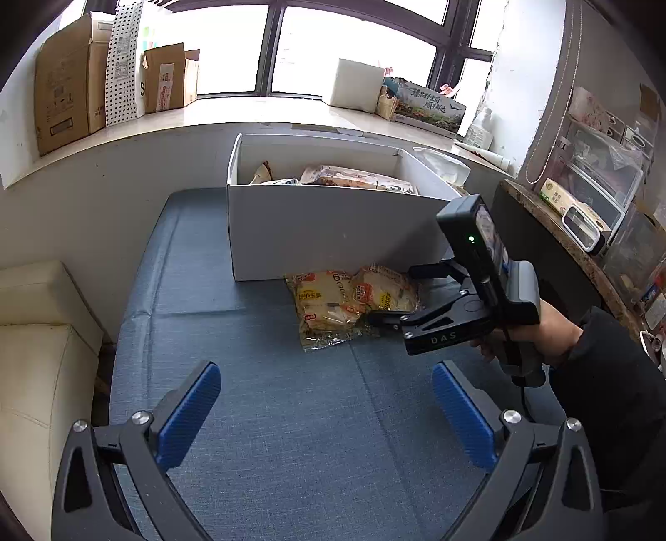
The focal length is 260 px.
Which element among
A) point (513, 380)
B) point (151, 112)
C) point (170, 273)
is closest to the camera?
point (513, 380)

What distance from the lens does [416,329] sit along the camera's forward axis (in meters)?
0.21

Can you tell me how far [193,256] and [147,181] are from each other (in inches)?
10.02

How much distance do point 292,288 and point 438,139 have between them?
70.1 cm

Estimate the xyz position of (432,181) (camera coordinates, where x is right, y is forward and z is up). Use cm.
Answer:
(16.0, 34.6, 16.5)

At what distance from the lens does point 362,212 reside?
0.26 metres

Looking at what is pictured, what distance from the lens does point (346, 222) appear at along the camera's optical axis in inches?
10.23

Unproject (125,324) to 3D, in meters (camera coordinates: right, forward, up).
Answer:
(-0.225, 0.215, -0.040)

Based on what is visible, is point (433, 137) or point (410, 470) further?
point (433, 137)

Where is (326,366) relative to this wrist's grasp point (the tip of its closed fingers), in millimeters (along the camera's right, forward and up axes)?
(-2, 103, -39)

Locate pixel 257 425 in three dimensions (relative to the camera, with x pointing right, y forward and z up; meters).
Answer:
(-0.059, 0.184, -0.113)

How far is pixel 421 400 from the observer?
22.4 cm

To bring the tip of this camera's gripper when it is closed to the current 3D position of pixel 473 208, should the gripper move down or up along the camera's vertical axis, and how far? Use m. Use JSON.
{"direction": "up", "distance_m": 0.097}

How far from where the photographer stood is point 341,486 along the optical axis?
0.16 metres

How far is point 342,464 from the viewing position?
17.3 centimetres

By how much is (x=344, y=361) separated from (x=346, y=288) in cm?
8.3

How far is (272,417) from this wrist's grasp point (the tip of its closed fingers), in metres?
0.11

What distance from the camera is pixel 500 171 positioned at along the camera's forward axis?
0.58 meters

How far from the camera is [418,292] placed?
12.81 inches

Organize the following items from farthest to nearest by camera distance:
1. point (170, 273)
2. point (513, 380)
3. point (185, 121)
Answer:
point (185, 121) → point (170, 273) → point (513, 380)

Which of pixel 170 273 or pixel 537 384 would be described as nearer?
pixel 537 384

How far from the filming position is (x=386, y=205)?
0.26 meters

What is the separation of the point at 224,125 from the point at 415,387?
0.49 meters

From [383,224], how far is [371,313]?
10.0cm

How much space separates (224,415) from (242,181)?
35.3cm

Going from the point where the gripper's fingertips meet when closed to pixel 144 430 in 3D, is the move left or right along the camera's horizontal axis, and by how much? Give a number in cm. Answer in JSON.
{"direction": "left", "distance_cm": 5.9}

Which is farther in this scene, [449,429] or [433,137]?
[433,137]
